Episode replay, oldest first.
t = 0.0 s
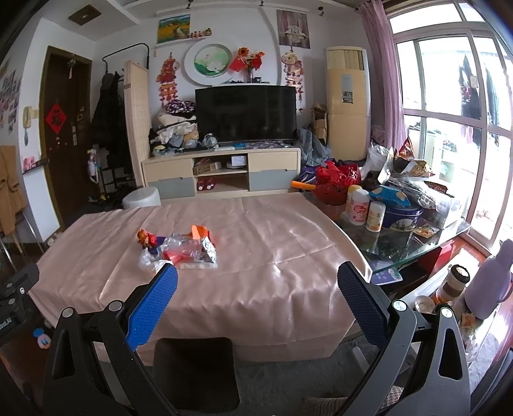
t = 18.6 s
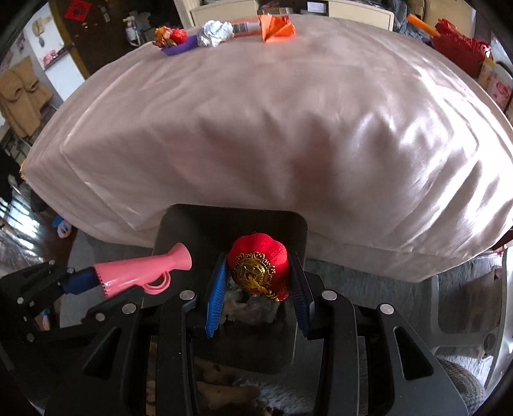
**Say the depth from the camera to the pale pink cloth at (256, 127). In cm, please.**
10.3 centimetres.

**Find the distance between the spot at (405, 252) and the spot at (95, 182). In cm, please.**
40.0 centimetres.

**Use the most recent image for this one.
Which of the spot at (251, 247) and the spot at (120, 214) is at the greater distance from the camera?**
The spot at (120, 214).

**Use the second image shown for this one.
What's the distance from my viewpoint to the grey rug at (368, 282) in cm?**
38.0 centimetres.

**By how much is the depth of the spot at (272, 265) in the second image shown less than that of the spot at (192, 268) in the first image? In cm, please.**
30.8 centimetres.

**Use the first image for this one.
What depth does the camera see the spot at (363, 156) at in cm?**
177.3 centimetres.

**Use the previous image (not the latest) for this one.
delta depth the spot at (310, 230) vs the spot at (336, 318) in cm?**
17.2 centimetres.

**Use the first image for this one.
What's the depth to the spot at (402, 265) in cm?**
54.3 centimetres.

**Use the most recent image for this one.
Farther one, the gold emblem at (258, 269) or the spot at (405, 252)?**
The spot at (405, 252).

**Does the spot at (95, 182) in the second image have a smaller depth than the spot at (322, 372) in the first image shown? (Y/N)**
Y.

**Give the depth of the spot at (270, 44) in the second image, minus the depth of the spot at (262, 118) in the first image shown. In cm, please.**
-179.6 centimetres.

